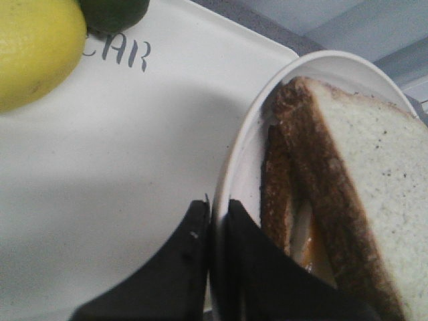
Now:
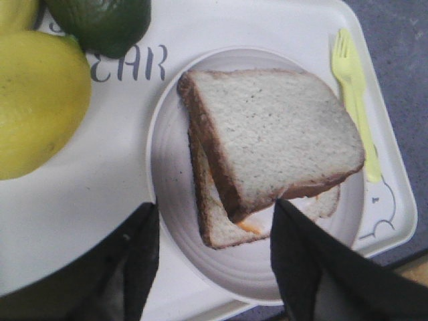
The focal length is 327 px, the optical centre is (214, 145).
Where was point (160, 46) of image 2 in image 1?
[145, 42]
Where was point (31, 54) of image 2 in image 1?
out of view
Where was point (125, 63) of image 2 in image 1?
[111, 47]
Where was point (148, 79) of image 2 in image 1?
[130, 66]
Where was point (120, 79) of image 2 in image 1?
[104, 59]
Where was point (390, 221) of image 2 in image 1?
hidden
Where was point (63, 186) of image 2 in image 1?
[29, 140]
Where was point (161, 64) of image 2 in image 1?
[144, 57]
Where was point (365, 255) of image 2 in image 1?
hidden
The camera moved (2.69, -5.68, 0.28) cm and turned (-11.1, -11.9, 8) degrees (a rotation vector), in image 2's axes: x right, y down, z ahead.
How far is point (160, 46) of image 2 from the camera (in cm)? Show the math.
In image 1: (145, 42)
Lens distortion: small
With the camera's turn undone = (145, 42) rotated by (11.1, 11.9, -8) degrees = (192, -22)
Parallax in y = -22 - 46 = -68 px
Pixels from centre = -22 - 145 = -167 px
Depth = (focal length × move down - pixels from centre × move ahead) / parallax = (327 × (-5.68) - (-167) × 0.28) / (-68) = (-1857.36 - (-46.76)) / (-68) = -1810.6 / (-68) = 26.6 cm
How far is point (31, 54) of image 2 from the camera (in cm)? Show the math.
In image 1: out of view, so can't triangulate
Estimated depth ≈ 16.8 cm
